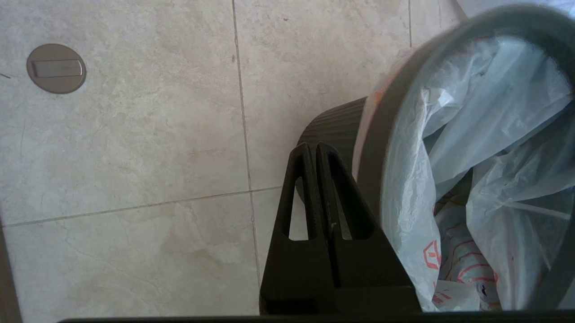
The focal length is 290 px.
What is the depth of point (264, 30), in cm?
43.6
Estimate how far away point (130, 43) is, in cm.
38.3
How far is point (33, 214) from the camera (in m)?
0.364
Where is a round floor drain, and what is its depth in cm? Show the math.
Location: (55, 64)
Edges: (45, 90), (67, 47)
Span in the image = sqrt((67 - 45)^2 + (90 - 47)^2) = 48 px
True span ≈ 5.9 cm
Distance from the camera = focal length * true span / span in the image = 290 * 5.9 / 48 = 35.6 cm
